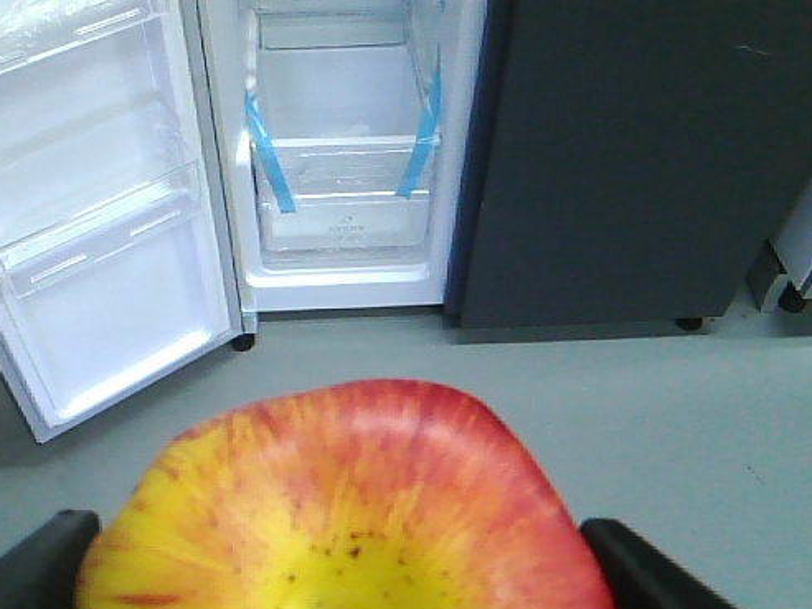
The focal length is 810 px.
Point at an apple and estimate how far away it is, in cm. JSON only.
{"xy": [342, 593], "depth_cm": 9.8}
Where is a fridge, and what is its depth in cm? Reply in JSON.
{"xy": [131, 177], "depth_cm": 104.7}
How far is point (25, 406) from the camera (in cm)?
119.3
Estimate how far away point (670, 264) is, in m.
1.33
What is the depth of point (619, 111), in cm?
110.2
